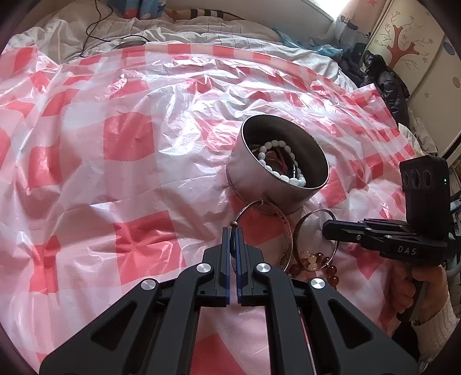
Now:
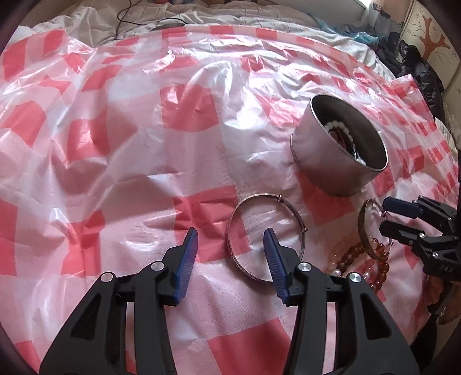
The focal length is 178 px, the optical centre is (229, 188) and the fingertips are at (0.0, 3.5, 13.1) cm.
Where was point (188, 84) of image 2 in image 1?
[130, 113]
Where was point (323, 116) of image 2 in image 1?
[264, 135]
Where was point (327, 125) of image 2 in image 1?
[265, 145]
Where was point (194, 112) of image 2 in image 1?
[133, 141]
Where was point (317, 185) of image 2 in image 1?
[252, 206]
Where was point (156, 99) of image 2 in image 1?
[100, 130]
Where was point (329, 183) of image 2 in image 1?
[263, 204]
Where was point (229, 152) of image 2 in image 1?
[162, 179]
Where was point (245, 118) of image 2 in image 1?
[181, 145]
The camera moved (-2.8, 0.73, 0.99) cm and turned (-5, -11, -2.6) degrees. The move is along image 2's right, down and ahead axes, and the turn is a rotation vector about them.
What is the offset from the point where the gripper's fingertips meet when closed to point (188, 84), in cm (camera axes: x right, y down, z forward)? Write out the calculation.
Match in image 1: (130, 113)
Lens distortion: too large to triangulate
Depth by eye: about 15.6 cm
Right of the camera: about -4.2 cm
Down from the camera: about -10.5 cm
Offset = (right, down, depth) - fingertips = (-4.2, -10.5, 15.6) - (0.0, 3.5, 13.1) = (-4.2, -14.0, 2.5) cm
Between the fingers? no
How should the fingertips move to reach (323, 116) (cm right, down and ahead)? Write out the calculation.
Match in image 1: (264, 135)
Lens distortion: too large to triangulate
Depth by eye: about 16.1 cm
Right of the camera: about 10.1 cm
Down from the camera: about -7.7 cm
Offset = (right, down, depth) - fingertips = (10.1, -7.7, 16.1) - (0.0, 3.5, 13.1) = (10.1, -11.2, 3.0) cm
Between the fingers? no
